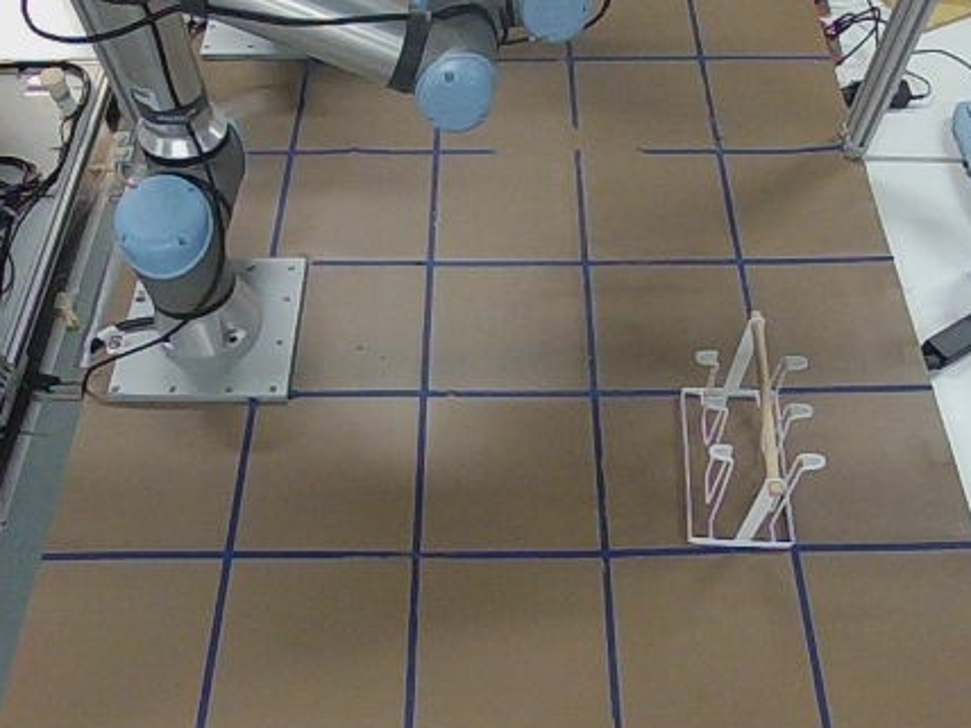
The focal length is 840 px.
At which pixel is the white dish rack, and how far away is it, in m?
(745, 477), 1.107 m
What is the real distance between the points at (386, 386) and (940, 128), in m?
1.156
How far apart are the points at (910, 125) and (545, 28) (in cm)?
99.2
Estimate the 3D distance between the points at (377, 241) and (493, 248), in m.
0.183
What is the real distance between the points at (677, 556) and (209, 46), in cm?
125.3
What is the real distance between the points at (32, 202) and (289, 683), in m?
1.884
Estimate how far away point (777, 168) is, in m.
1.395
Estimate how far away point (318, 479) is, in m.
1.117
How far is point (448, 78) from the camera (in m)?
0.802
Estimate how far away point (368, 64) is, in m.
0.807
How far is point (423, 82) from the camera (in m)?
0.809
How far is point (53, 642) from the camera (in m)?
1.007
